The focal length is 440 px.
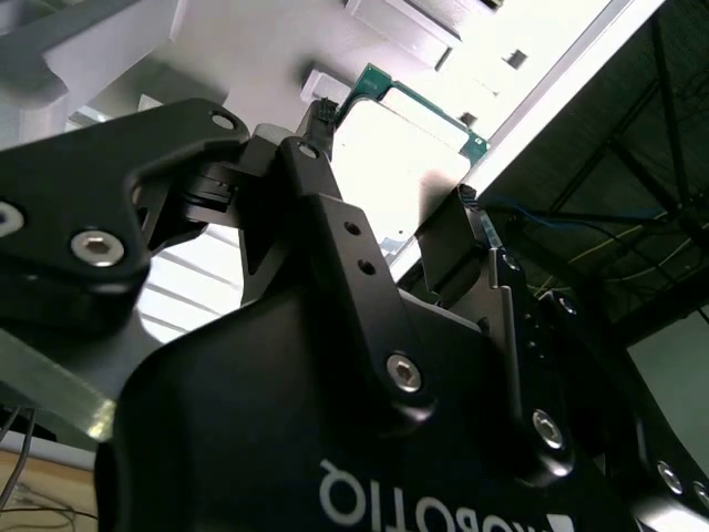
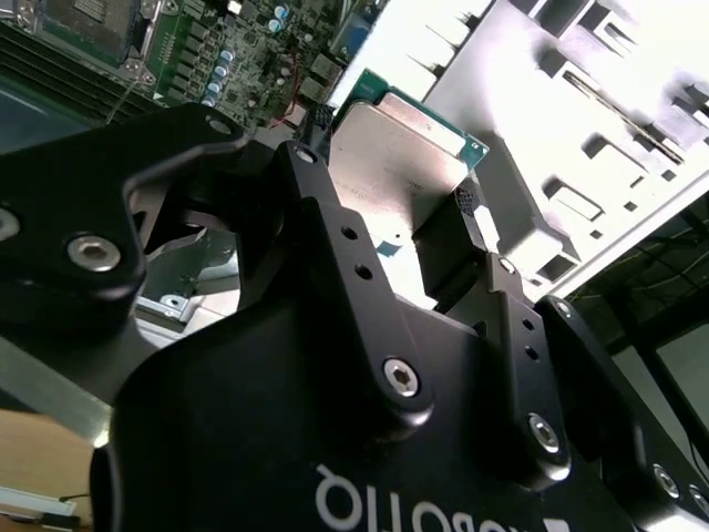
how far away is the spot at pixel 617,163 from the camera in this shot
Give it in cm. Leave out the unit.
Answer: 37.1
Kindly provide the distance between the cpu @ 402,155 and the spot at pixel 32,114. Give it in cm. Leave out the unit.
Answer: 33.7
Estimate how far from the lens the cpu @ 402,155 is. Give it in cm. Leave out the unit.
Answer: 14.7
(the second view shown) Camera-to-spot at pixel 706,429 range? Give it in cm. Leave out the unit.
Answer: 118.2
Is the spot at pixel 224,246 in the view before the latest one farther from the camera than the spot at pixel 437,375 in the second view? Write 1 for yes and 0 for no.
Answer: 1
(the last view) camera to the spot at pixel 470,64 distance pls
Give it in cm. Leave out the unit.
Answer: 33.1
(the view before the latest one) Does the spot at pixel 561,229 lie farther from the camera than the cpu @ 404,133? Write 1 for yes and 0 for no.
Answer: 1
